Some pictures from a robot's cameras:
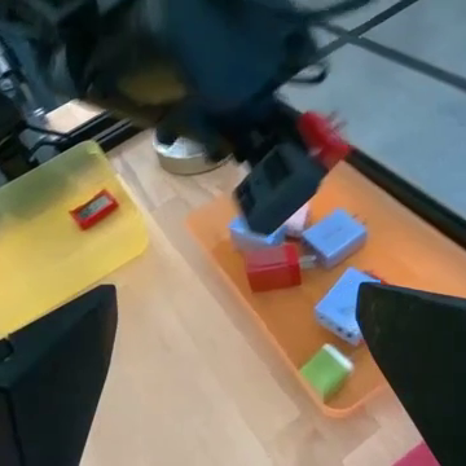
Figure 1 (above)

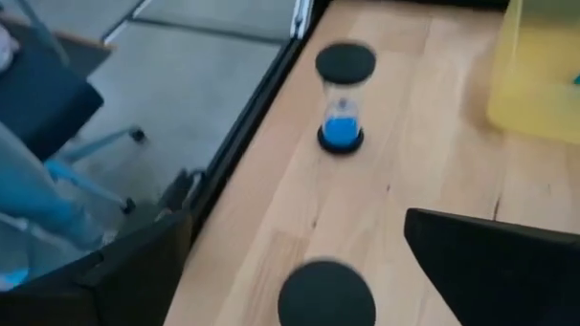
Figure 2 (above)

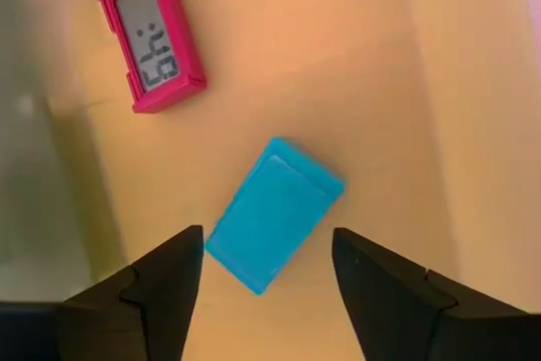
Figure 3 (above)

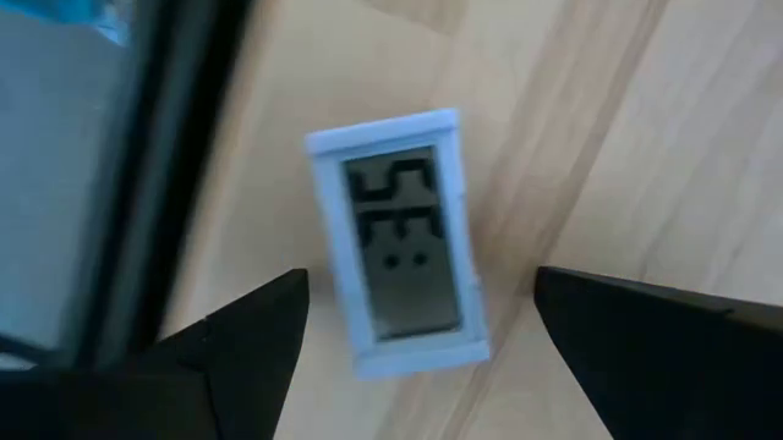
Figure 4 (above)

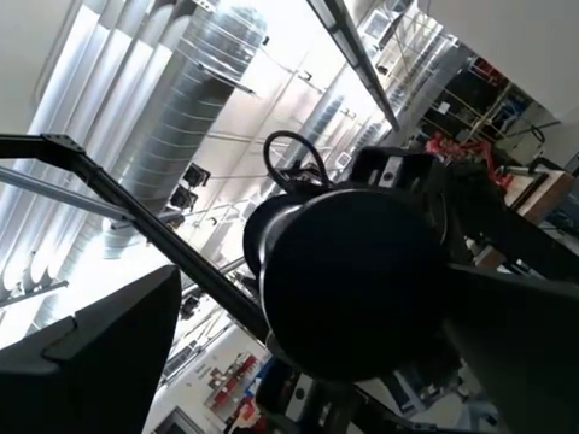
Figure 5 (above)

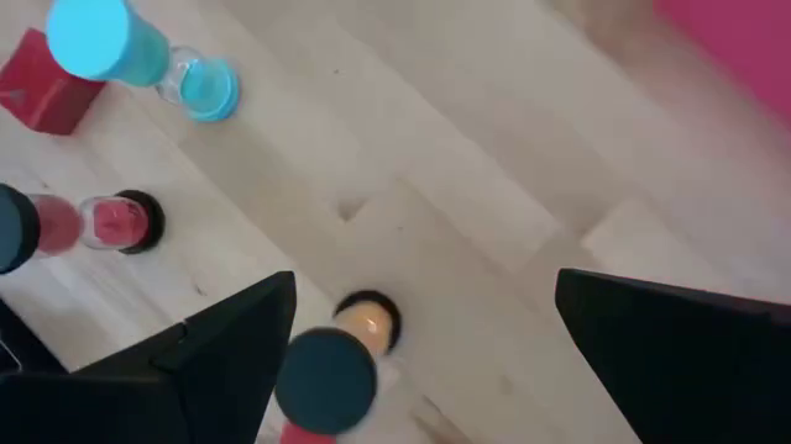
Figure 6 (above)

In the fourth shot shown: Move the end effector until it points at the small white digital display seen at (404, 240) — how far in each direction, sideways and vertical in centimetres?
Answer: 0.7 cm left, 1.7 cm up
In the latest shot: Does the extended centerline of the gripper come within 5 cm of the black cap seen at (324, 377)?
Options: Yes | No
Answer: No
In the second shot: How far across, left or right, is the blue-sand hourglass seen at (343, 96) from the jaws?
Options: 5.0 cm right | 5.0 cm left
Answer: 5.0 cm right
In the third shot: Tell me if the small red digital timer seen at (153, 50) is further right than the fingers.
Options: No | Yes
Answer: No
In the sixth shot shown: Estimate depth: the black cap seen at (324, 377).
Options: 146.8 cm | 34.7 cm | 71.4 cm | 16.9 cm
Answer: 16.9 cm
